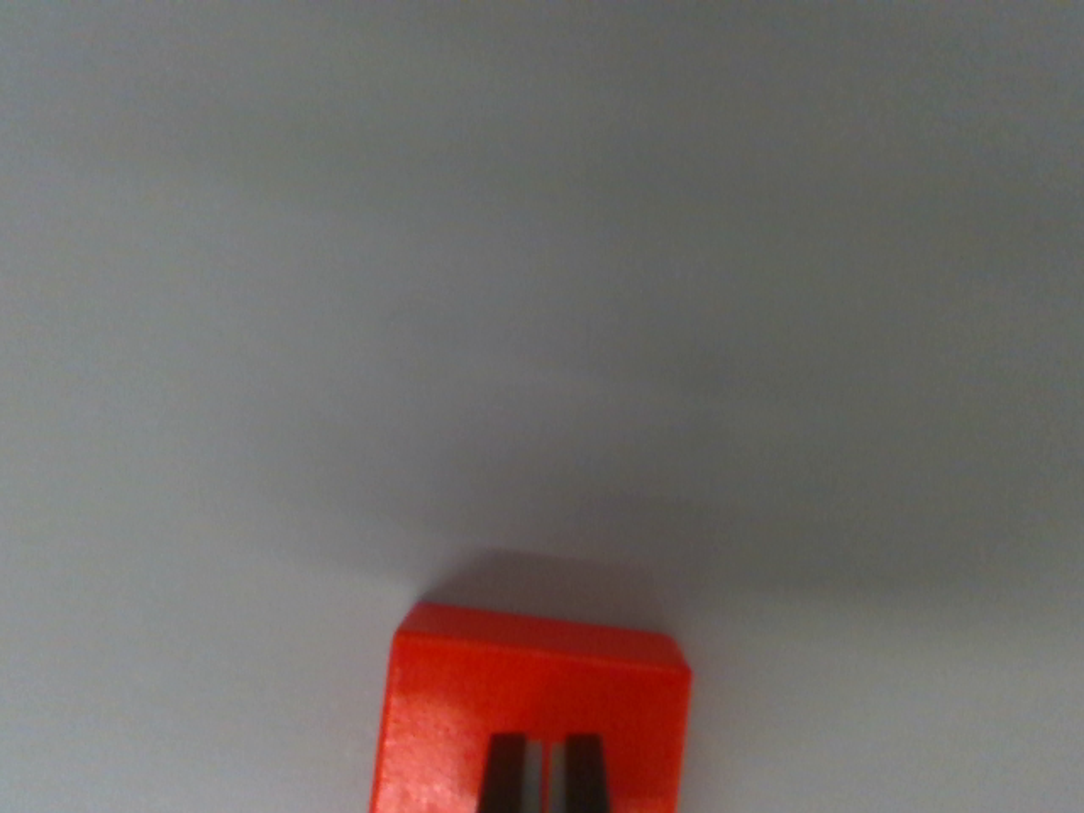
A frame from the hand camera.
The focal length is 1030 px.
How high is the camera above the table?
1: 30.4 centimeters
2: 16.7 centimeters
2
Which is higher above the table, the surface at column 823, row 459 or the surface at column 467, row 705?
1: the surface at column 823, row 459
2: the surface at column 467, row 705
2
